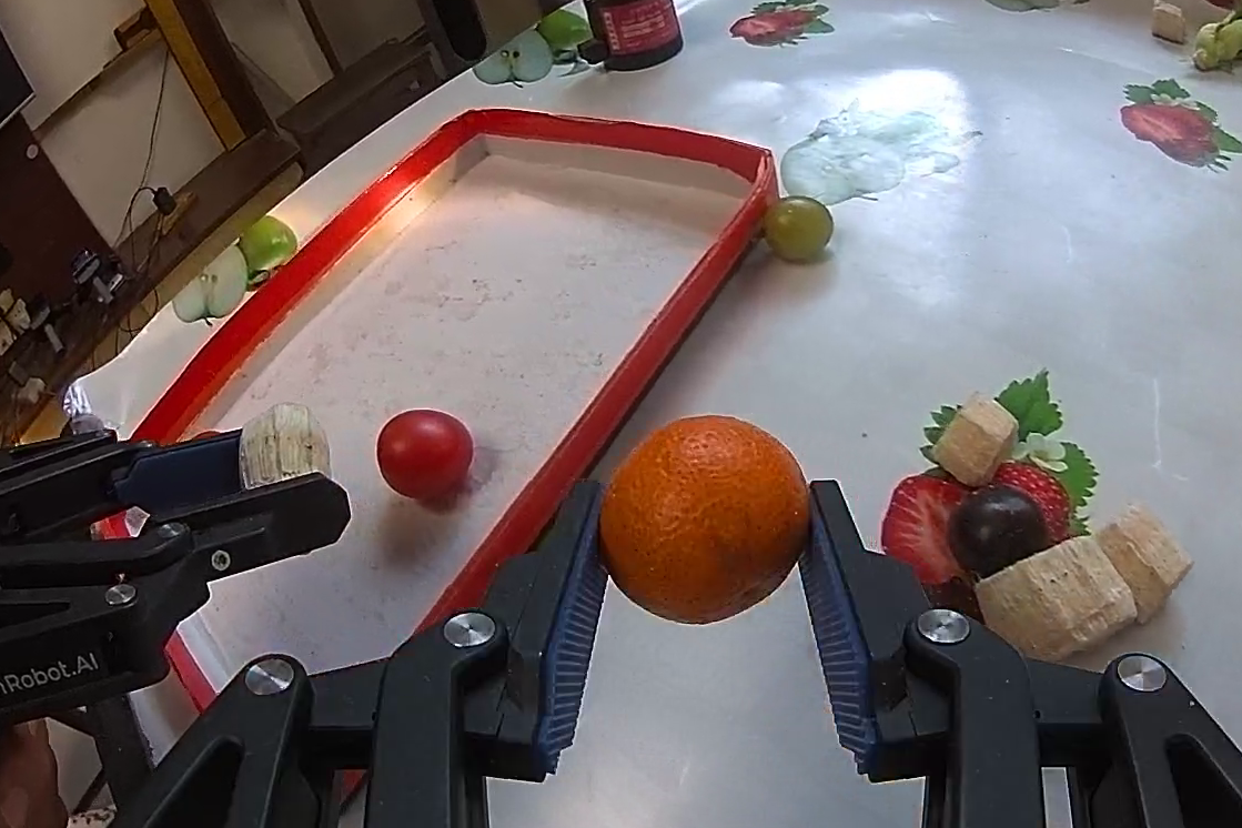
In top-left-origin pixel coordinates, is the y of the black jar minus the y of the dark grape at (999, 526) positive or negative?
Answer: negative
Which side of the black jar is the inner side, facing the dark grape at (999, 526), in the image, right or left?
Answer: right
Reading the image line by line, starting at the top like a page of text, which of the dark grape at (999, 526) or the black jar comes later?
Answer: the dark grape
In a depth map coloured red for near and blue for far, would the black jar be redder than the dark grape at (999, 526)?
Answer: no
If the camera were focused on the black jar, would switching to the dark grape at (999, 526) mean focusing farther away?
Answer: no
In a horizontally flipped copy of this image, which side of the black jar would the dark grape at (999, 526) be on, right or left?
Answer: left
